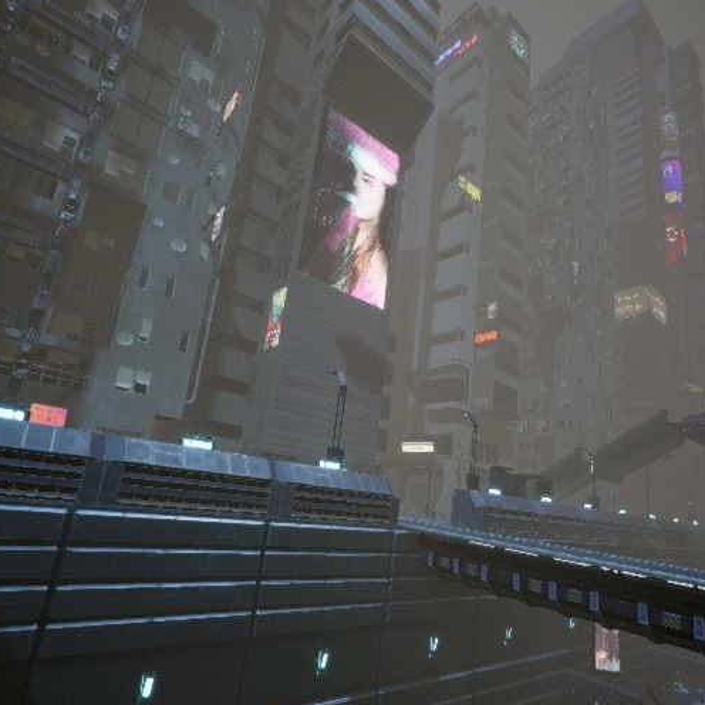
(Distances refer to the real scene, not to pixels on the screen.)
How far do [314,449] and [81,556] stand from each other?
61.9 feet

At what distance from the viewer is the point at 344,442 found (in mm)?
31701

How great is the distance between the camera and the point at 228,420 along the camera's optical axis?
29763 millimetres

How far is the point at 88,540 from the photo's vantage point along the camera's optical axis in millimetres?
12007

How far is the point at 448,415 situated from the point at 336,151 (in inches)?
1362

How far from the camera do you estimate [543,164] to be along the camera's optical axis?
7720 centimetres

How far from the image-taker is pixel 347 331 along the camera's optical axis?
33.5 m

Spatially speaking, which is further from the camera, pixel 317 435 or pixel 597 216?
pixel 597 216

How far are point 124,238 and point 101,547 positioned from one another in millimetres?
23902

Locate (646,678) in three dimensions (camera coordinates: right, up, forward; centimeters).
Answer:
(2061, -2297, 3104)

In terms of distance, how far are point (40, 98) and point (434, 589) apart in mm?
31747

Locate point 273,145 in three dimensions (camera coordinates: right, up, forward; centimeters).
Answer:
(-608, 1580, 3581)

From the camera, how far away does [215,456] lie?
1549 centimetres

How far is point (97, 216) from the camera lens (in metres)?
29.2

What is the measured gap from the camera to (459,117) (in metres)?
67.3

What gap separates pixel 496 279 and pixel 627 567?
4811 centimetres

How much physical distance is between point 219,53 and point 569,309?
2152 inches

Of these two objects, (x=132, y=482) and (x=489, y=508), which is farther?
(x=489, y=508)

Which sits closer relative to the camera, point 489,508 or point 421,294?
point 489,508

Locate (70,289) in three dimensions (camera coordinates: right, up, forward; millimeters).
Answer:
(-17434, 3830, 28115)

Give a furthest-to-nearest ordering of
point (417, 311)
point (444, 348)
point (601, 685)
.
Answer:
point (417, 311) → point (444, 348) → point (601, 685)

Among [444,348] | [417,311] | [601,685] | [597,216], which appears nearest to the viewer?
[601,685]

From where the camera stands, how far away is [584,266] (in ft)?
222
